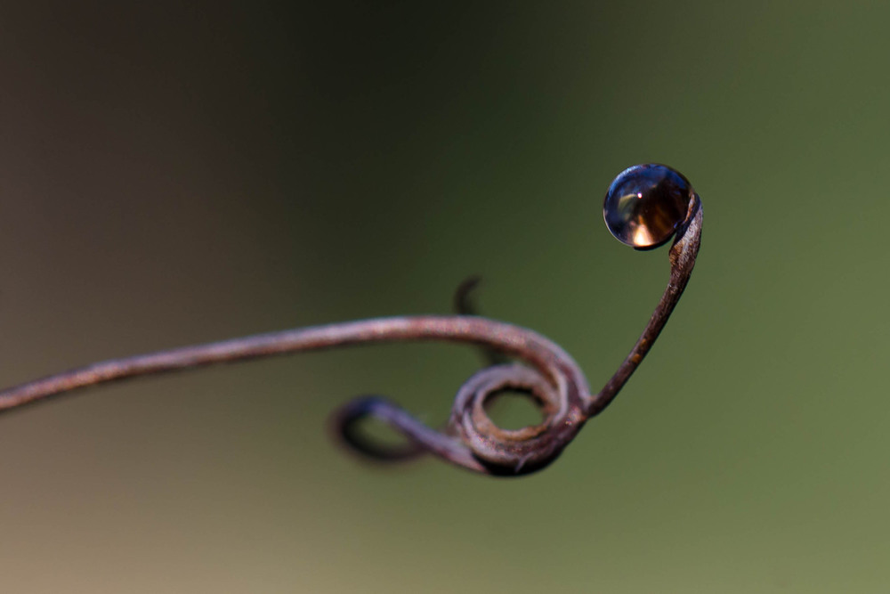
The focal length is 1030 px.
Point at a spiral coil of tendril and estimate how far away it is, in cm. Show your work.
Position in the image: (530, 379)
Endpoints: (373, 457), (693, 264)
Span in pixels = sqrt((693 - 373)**2 + (457 - 264)**2) = 374 px
Actual span ~ 1.0 cm
Depth = focal length * actual span / span in pixels = 1030 * 1.0 / 374 = 2.8 cm
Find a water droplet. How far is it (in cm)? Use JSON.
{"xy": [646, 205], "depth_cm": 2.3}
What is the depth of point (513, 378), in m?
0.029
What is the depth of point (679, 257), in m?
0.024
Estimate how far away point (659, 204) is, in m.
0.023
